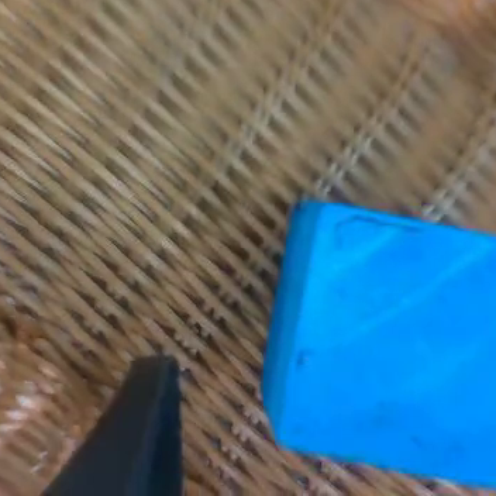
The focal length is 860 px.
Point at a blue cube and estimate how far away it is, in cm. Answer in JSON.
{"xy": [414, 348], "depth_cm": 17.0}
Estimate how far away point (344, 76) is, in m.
0.23
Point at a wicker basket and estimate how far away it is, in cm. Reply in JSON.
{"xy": [28, 73], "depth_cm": 22.3}
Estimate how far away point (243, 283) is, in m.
0.23
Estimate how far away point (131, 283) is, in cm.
22.5
